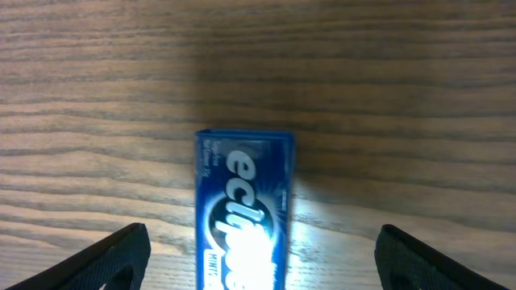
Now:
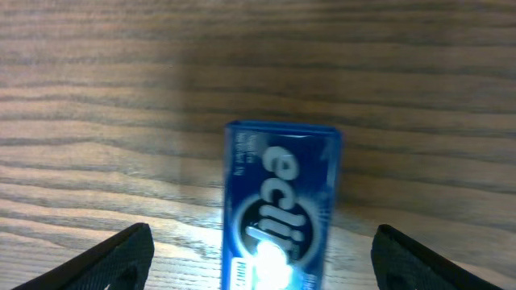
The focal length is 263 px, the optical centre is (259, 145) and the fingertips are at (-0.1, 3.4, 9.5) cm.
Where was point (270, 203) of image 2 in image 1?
[234, 200]
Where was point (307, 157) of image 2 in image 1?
[263, 159]
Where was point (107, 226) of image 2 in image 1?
[99, 227]
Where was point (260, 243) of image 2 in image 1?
[228, 236]
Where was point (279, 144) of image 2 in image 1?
[239, 148]
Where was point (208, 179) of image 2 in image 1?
[187, 181]
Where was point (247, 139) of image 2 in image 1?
[212, 145]
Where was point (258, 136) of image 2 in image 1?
[221, 142]
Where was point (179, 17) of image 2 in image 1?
[157, 39]
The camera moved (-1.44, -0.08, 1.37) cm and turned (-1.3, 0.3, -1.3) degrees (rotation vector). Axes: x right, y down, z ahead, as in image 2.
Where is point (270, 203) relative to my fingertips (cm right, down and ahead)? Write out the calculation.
Match in image 1: (234, 200)
Lens distortion: small
With the camera's turn undone = (234, 200) rotated by (1.3, -0.3, 1.3) degrees = (232, 193)
Parallax in x = 232 - 270 = -38 px
Pixels from centre = 232 - 259 = -27 px
Depth = (focal length × move right - pixels from centre × move ahead) / parallax = (263 × (-1.44) - (-27) × 1.37) / (-38) = (-378.72 - (-36.99)) / (-38) = -341.73 / (-38) = 9.0 cm
Right of the camera = (x - centre x) × depth / focal length = (270 - 259) × 9.0 / 263 = 0.4 cm
Down from the camera = (y - centre y) × depth / focal length = (203 - 145) × 9.0 / 263 = 2.0 cm
Offset = (right, down, depth) - fingertips = (0.4, 2.0, 9.0) - (-0.1, 3.4, 9.5) = (0.5, -1.4, -0.5) cm
Would the fingertips close on that exact spot? maybe
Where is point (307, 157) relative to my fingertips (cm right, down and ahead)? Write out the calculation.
Match in image 1: (263, 159)
Lens distortion: small
With the camera's turn undone = (263, 159) rotated by (1.3, -0.3, 1.3) degrees = (261, 153)
Parallax in x = 261 - 307 = -46 px
Pixels from centre = 261 - 259 = 2 px
Depth = (focal length × move right - pixels from centre × move ahead) / parallax = (263 × (-1.44) - 2 × 1.37) / (-46) = (-378.72 - 2.74) / (-46) = -381.46 / (-46) = 8.3 cm
Right of the camera = (x - centre x) × depth / focal length = (307 - 259) × 8.3 / 263 = 1.5 cm
Down from the camera = (y - centre y) × depth / focal length = (157 - 145) × 8.3 / 263 = 0.4 cm
Offset = (right, down, depth) - fingertips = (1.5, 0.4, 8.3) - (-0.1, 3.4, 9.5) = (1.6, -3.0, -1.2) cm
Would the fingertips close on that exact spot? no
